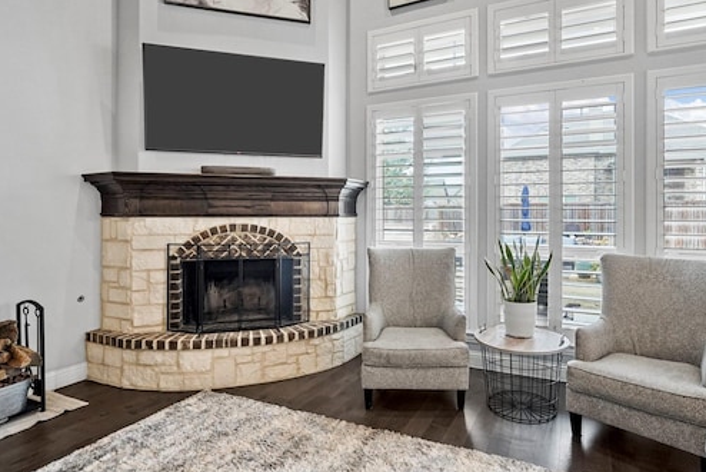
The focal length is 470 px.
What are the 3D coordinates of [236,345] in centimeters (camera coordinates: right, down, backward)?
(-88, 83, -371)

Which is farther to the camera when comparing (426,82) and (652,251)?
(426,82)

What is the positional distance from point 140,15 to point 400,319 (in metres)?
3.17

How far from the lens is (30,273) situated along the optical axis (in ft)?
11.6

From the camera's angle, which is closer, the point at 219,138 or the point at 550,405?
the point at 550,405

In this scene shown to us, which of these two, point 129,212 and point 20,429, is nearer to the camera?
point 20,429

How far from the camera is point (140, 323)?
3.78 metres

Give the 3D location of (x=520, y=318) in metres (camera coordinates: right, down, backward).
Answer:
(1.11, 0.54, -3.03)

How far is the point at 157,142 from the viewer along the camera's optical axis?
380 centimetres

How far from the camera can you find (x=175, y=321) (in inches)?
152

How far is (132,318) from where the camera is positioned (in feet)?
12.4

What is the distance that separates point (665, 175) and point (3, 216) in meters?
4.58

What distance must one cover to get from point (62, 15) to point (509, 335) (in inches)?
157

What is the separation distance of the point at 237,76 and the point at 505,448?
3378mm

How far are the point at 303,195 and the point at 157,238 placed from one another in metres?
1.19

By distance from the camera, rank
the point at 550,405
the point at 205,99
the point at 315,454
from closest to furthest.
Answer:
the point at 315,454, the point at 550,405, the point at 205,99

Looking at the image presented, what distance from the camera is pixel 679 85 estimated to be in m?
3.04

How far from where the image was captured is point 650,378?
2.45 metres

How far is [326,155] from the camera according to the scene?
423cm

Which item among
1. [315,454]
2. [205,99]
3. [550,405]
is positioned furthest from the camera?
[205,99]

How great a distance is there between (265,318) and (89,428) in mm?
1438

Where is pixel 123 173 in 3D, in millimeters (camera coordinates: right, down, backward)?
(-1693, -469, -3577)

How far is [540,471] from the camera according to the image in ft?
7.83
